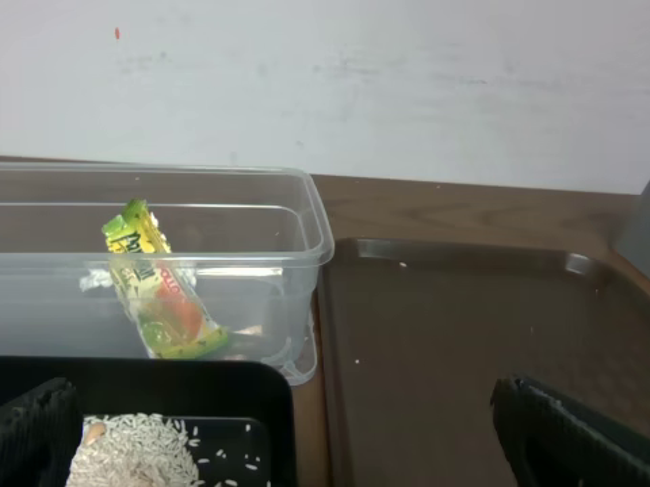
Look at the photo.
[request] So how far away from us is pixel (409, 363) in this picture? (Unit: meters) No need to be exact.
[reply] 0.33 meters
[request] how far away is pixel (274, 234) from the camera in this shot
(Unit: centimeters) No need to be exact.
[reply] 36 centimeters
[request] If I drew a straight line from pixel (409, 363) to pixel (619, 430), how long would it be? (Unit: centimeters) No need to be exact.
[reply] 27 centimeters
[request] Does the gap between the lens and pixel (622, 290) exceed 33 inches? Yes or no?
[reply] No
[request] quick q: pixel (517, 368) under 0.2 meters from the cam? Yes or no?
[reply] No
